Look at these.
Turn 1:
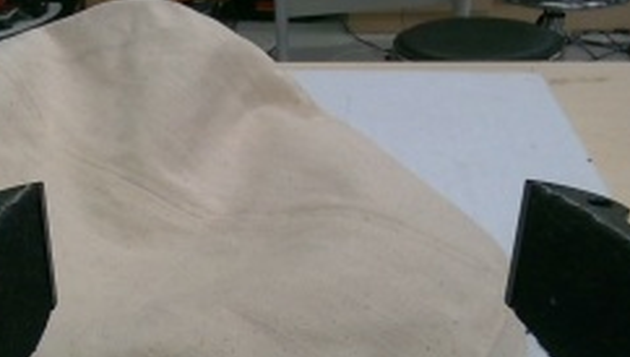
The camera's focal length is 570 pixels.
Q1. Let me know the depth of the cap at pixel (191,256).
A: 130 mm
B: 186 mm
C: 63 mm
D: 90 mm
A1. B: 186 mm

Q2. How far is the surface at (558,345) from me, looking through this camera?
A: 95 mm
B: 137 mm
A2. A: 95 mm

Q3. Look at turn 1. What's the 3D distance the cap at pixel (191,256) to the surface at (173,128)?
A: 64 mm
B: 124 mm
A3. A: 64 mm

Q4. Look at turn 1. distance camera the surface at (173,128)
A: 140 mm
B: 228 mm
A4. B: 228 mm

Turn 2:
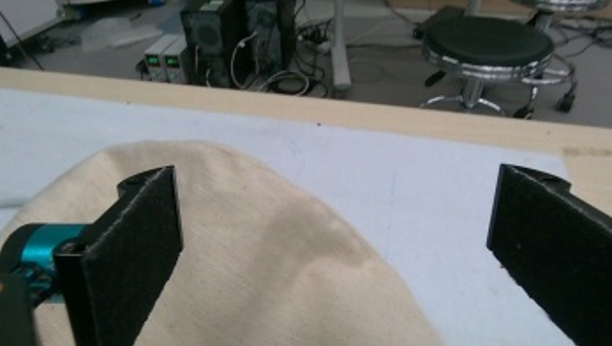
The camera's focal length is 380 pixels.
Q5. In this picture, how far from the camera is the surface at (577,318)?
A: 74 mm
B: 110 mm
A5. A: 74 mm

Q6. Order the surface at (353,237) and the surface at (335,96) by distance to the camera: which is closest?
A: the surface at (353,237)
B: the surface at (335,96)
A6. A: the surface at (353,237)

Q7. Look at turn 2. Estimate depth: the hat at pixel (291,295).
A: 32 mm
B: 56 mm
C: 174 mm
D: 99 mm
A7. C: 174 mm

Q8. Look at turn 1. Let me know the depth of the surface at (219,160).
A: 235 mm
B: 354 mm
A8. A: 235 mm

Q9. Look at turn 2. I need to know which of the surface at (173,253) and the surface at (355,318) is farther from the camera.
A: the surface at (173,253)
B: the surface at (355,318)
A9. B: the surface at (355,318)

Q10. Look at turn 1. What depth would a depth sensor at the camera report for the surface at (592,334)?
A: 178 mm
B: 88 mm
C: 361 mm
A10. B: 88 mm

